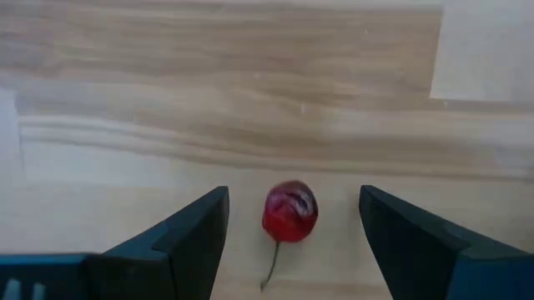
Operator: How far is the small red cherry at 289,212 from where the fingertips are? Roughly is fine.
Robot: Close to 1 cm.
